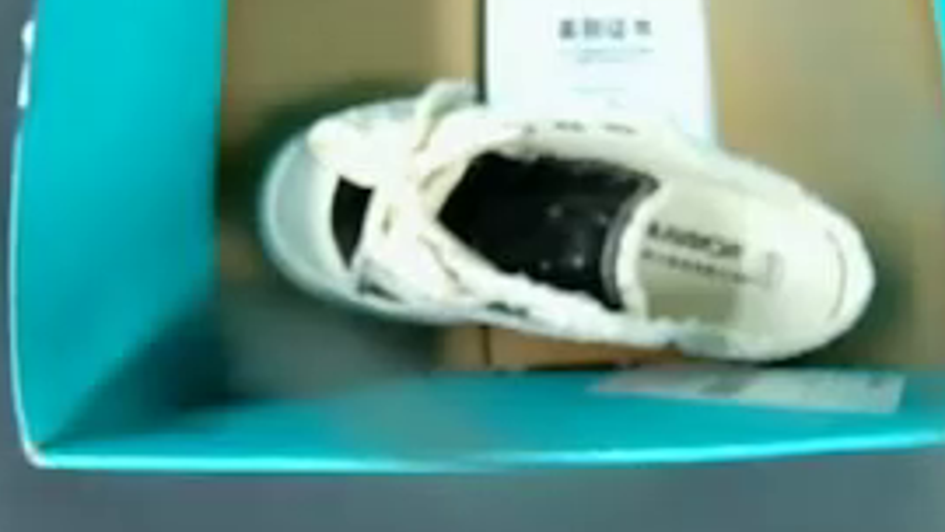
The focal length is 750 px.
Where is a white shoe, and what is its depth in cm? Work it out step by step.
Position in the image: (442, 208)
Edge pixels: (554, 334), (582, 115)
Size in pixels = sqrt((582 - 554)^2 + (334 - 115)^2) = 221 px
True size: about 7.9 cm
Distance from the camera = focal length * true size / size in pixels = 750 * 7.9 / 221 = 26.8 cm
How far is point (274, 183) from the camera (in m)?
0.289
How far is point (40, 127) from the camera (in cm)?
19.6
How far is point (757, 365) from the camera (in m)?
0.329
